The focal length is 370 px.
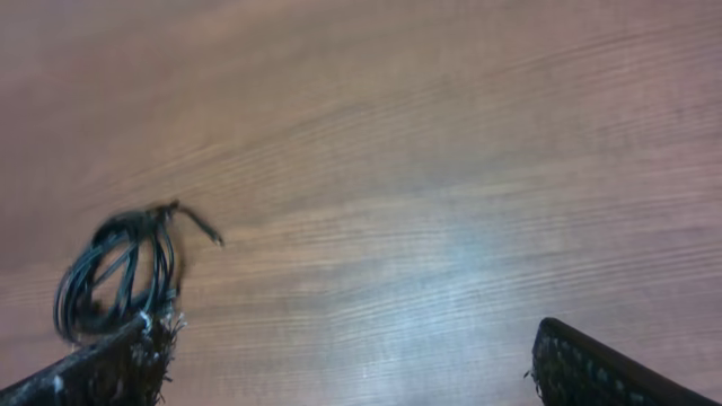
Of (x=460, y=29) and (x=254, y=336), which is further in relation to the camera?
(x=460, y=29)

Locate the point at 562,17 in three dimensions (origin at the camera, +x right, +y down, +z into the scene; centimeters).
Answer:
(20.6, -18.5, 36.5)

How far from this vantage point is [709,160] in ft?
0.903

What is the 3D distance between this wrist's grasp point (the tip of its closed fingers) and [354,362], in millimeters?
206

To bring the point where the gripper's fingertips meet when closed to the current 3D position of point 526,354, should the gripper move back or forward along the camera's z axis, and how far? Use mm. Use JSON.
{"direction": "forward", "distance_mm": 159}

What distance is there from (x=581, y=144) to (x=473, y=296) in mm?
158

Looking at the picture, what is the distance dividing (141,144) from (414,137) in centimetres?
33.3

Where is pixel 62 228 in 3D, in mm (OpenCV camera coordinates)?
(-343, 31, 420)

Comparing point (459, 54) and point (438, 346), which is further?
point (459, 54)

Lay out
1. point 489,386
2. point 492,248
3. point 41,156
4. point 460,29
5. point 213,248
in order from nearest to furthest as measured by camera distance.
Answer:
point 489,386 → point 492,248 → point 213,248 → point 460,29 → point 41,156

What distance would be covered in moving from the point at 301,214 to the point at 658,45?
14.09 inches

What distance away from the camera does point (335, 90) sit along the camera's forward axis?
401 millimetres

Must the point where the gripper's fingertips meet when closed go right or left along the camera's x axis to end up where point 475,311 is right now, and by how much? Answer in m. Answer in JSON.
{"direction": "right", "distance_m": 0.089}

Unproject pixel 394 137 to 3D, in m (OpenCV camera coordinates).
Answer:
(0.036, -0.063, 0.357)

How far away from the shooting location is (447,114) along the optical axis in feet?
1.154

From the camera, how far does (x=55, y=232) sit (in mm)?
420

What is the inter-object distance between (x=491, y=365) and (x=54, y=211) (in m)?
0.503

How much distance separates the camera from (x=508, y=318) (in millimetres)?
266

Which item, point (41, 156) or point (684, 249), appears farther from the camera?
point (41, 156)

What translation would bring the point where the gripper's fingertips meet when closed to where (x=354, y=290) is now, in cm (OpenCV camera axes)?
(-0.2, 3.9, 20.9)

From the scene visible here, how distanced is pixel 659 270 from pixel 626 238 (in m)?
0.028

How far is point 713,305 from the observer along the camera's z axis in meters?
0.239

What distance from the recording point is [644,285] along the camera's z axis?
25.2 centimetres

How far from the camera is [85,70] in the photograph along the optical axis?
550 millimetres

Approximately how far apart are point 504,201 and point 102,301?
0.396m

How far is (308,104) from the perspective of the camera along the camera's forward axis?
1.322ft

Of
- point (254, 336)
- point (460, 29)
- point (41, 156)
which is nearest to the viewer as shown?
point (254, 336)
